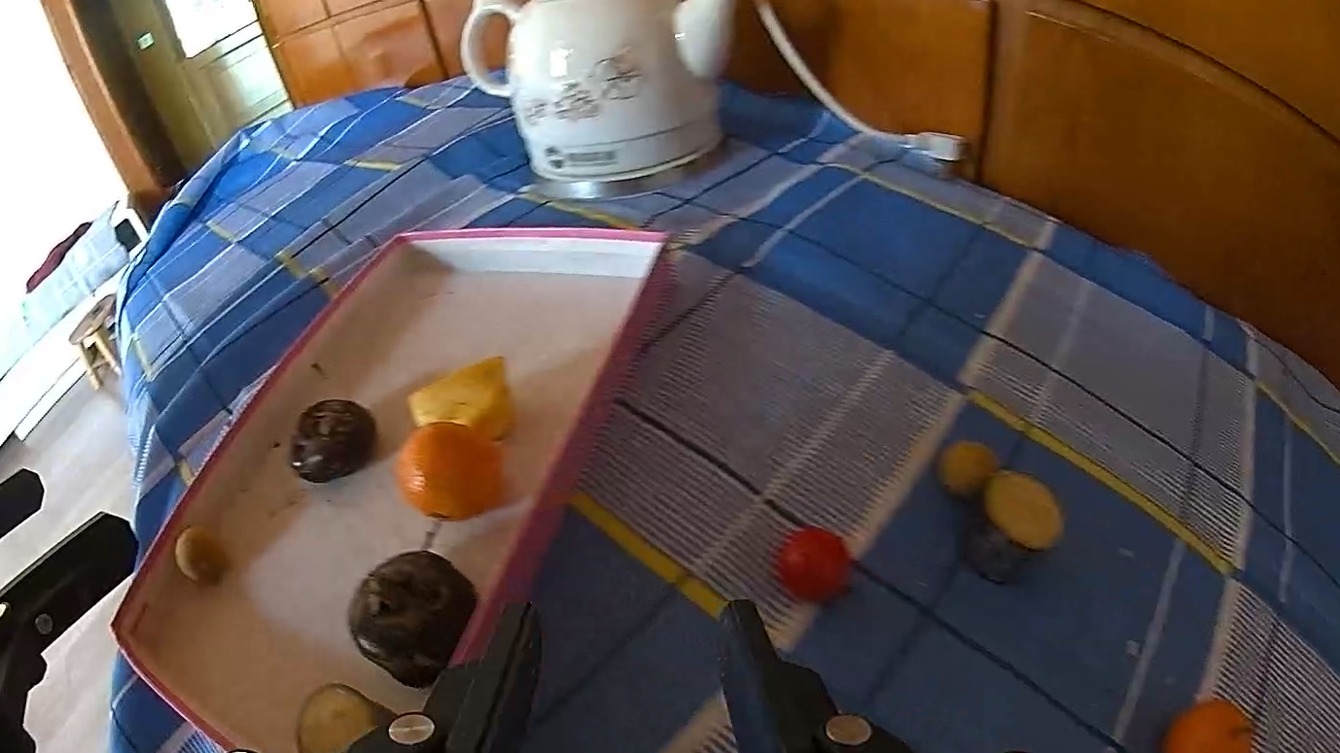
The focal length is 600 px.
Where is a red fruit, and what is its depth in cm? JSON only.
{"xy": [811, 560], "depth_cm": 18.8}
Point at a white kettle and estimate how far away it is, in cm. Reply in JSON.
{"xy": [617, 64], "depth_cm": 31.5}
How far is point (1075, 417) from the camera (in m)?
0.224
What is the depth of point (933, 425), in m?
0.236
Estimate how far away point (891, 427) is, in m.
0.239
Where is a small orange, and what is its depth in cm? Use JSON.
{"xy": [448, 467], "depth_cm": 20.9}
